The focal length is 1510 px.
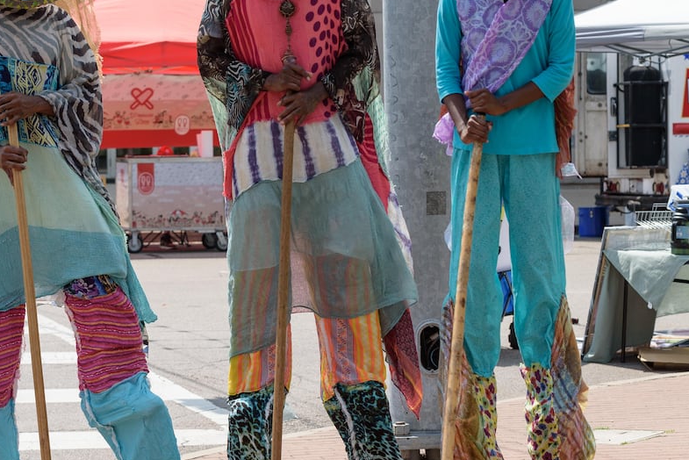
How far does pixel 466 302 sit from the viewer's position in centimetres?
512

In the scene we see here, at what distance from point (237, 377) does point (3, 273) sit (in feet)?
2.86

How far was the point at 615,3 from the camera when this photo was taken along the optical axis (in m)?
13.0

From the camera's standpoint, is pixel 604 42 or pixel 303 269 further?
pixel 604 42

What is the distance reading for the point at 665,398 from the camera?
8.53 m

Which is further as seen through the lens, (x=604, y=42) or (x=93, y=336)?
(x=604, y=42)

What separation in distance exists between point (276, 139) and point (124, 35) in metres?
11.7

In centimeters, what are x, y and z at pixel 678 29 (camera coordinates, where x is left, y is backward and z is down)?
(-251, -1150, -151)

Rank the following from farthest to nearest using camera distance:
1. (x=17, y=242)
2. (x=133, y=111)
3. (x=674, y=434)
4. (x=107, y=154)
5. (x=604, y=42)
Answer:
(x=107, y=154) > (x=133, y=111) > (x=604, y=42) > (x=674, y=434) > (x=17, y=242)

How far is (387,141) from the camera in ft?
17.9

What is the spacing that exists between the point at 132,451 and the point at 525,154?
1631 millimetres

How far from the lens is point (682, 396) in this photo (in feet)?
28.2

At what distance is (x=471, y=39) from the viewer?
5.08 m

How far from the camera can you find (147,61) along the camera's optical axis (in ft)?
53.5

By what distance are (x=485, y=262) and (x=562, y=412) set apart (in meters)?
0.55

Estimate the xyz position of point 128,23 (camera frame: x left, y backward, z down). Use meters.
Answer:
(2.41, -16.73, -2.31)

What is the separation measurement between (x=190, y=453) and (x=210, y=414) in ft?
3.99

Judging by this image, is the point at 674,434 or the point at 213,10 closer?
the point at 213,10

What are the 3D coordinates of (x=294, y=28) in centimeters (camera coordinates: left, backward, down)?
(17, -505, -68)

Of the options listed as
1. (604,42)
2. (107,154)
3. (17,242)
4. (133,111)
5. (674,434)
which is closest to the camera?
(17,242)

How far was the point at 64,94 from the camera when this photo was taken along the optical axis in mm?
4982

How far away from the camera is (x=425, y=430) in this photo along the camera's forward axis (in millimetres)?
6761

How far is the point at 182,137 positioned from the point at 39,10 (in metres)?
12.0
